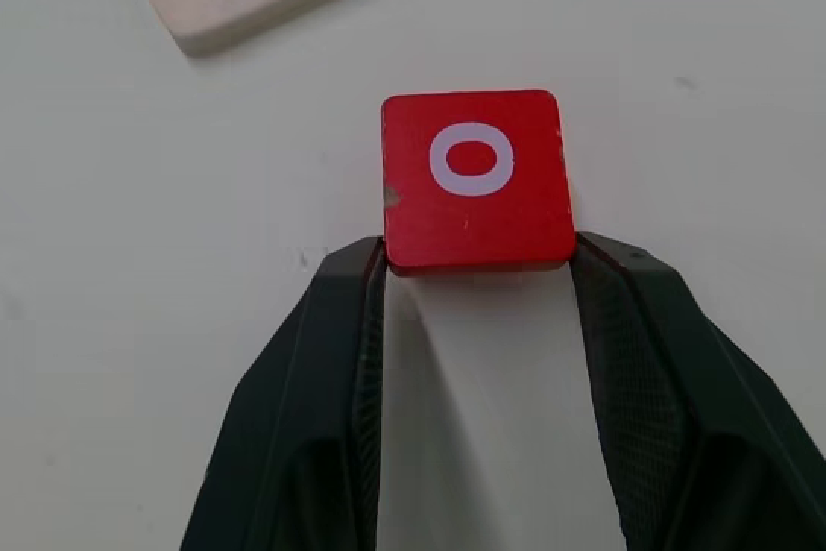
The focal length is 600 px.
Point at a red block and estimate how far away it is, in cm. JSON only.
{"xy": [477, 195], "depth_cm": 9.6}
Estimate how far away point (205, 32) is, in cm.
13.5
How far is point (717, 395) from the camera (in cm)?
6.2
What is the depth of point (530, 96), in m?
0.10
